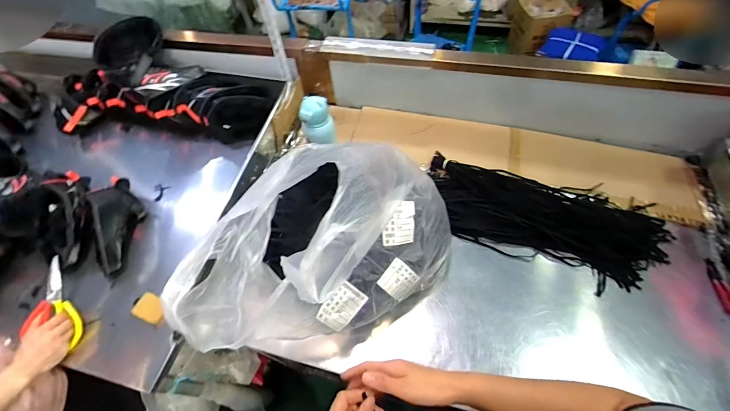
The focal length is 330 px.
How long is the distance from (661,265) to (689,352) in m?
0.171

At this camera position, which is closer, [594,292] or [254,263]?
[254,263]

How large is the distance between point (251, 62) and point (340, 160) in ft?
1.938

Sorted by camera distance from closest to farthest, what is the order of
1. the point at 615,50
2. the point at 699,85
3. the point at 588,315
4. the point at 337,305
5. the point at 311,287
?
the point at 311,287 → the point at 337,305 → the point at 588,315 → the point at 699,85 → the point at 615,50

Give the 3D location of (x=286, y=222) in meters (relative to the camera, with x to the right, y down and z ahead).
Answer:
(-0.150, 0.033, 0.640)

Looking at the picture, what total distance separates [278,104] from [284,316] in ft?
1.976

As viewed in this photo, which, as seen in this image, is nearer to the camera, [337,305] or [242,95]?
[337,305]

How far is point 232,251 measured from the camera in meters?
0.612

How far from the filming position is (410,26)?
2401mm

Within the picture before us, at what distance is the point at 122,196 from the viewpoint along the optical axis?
0.810 m

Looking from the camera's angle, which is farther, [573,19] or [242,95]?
[573,19]

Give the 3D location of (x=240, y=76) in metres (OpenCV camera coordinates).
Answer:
(-0.351, -0.364, 0.937)

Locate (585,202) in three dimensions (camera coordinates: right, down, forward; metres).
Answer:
(0.507, -0.006, 0.765)

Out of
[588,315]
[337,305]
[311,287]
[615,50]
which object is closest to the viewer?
[311,287]

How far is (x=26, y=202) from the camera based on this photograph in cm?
78.4

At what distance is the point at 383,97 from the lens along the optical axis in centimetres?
103.0

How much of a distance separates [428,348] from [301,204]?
0.382m

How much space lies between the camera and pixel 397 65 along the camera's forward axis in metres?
0.912

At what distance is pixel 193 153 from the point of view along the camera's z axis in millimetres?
1095

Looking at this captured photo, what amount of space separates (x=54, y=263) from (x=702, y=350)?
4.254ft

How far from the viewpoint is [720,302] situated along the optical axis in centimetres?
65.8

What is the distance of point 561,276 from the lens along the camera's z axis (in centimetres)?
70.9

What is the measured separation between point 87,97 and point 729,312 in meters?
1.683
